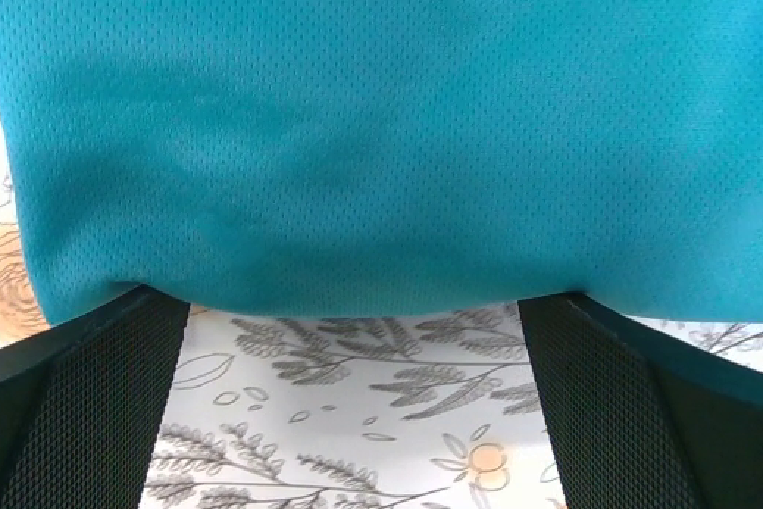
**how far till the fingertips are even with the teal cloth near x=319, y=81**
0.5in along the approach axis.

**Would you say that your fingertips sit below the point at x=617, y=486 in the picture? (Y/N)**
N.

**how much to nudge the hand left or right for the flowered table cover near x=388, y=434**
0.4in to the right, approximately.

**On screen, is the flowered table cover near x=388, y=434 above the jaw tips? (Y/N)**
N.

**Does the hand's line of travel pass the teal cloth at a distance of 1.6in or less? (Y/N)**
N

